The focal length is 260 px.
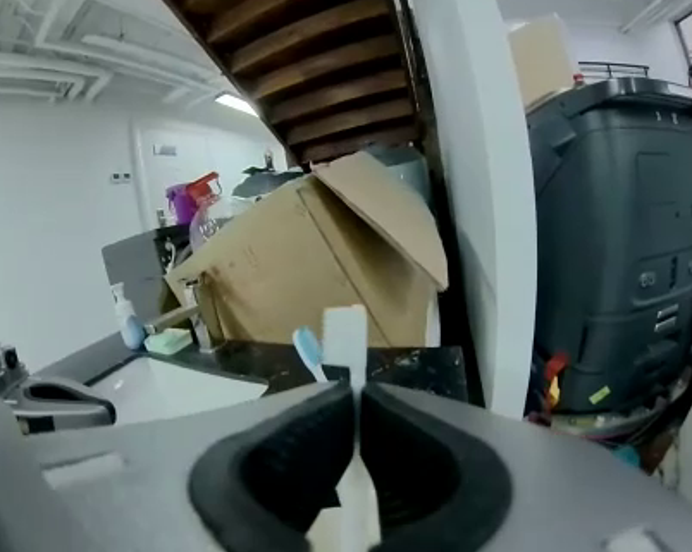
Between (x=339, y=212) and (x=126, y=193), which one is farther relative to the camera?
(x=126, y=193)

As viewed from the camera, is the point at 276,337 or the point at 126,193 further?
the point at 126,193

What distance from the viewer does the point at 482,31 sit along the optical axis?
0.376 meters

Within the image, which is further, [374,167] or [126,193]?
[126,193]

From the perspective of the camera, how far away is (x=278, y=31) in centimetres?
128.8

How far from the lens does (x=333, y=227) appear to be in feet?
1.204

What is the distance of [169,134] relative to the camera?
2374 mm

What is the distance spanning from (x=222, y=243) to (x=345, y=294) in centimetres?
24.8

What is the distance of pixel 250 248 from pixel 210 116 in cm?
354.5

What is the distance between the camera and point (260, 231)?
0.406 metres

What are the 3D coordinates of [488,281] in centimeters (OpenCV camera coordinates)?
(39.2, 1.8, 66.1)

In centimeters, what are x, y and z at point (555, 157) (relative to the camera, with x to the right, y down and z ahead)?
(54.8, -30.5, 52.2)

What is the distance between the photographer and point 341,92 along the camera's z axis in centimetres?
171.2

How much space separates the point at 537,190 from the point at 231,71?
2043mm

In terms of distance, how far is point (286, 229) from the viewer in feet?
1.264

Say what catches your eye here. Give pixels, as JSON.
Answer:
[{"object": "white toothbrush", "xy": [343, 332]}]

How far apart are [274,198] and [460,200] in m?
1.054

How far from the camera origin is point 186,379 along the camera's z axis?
454 millimetres
